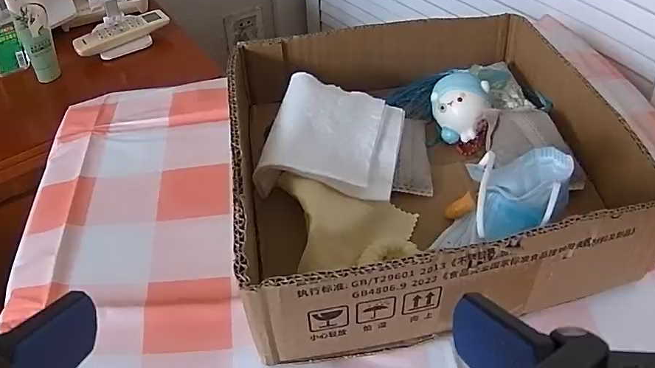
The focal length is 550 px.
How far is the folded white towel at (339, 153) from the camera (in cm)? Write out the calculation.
True span ≈ 8.6 cm
Endpoints: (271, 129), (394, 172)
Apparent span = √((394 - 271)² + (172 - 129)²) = 130 px
Distance = focal length · true span / apparent span = 550 · 8.6 / 130 = 36.4 cm
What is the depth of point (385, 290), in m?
0.256
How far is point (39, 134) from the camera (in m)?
0.596
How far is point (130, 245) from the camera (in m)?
0.376
